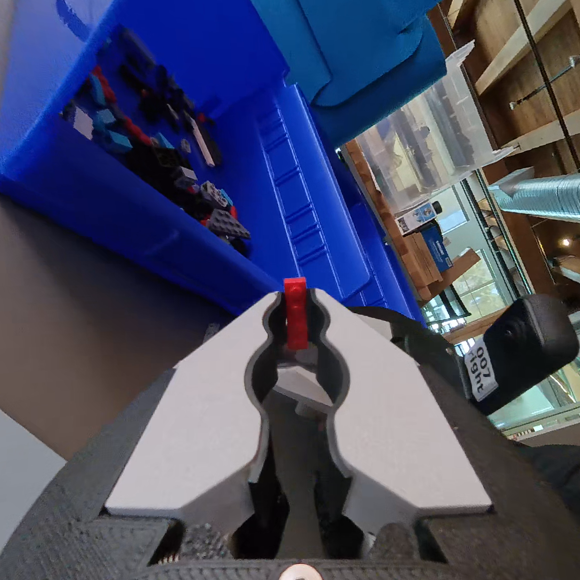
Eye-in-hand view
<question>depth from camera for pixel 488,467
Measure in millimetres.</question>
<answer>Close to 66 mm.</answer>
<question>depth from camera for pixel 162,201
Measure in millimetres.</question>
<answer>Close to 176 mm.</answer>
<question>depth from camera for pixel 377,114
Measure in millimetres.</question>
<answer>Close to 524 mm.</answer>
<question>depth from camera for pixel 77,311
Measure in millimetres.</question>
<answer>Close to 172 mm.</answer>
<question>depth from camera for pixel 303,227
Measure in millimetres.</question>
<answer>Close to 333 mm.</answer>
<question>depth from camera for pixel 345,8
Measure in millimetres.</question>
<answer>Close to 466 mm.</answer>
